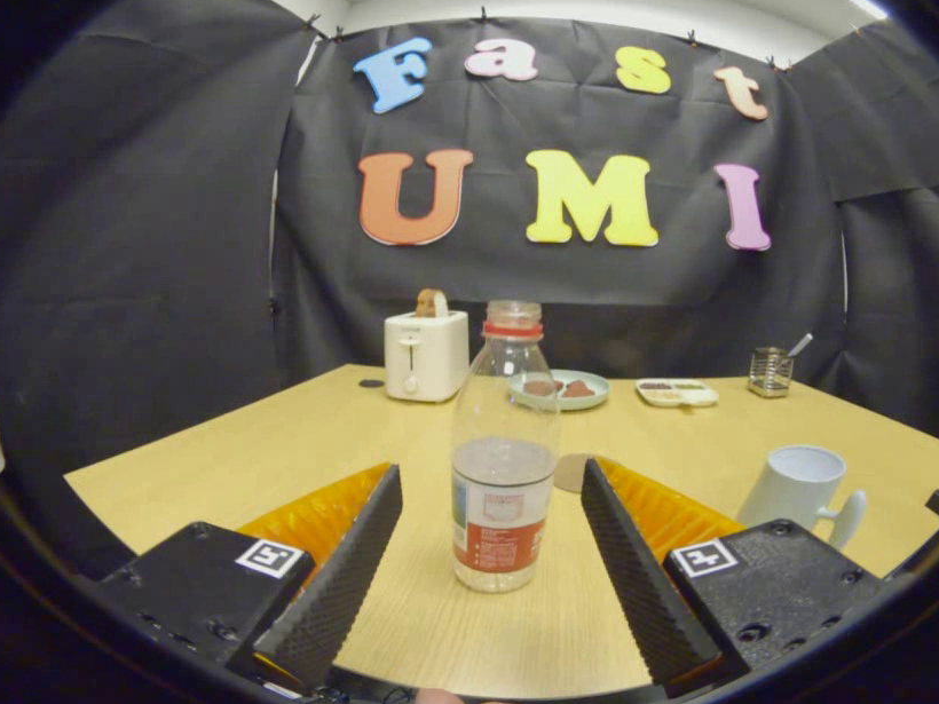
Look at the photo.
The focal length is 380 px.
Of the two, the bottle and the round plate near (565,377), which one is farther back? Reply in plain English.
The round plate is the farther one.

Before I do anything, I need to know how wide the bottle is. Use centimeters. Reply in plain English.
About 6 centimeters, judging by the image.

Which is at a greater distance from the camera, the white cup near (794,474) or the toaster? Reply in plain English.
The more distant is the toaster.

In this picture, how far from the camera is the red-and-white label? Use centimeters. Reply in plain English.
That's 19 centimeters.

